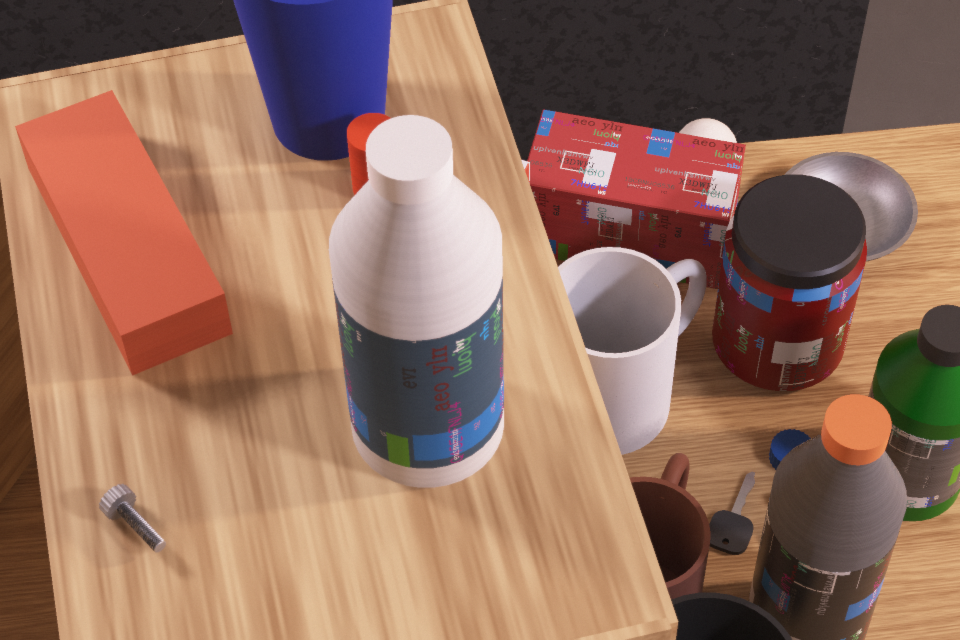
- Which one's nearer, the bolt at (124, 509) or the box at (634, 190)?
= bolt
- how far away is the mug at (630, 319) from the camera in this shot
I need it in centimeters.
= 111.7
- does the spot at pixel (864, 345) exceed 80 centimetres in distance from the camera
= yes
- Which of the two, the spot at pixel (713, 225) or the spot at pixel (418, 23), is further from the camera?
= spot at pixel (713, 225)
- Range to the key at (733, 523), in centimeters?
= 107.7
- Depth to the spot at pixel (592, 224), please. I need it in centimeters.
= 115.5
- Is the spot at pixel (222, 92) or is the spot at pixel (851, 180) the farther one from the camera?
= spot at pixel (851, 180)
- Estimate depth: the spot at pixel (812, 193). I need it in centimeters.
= 107.3
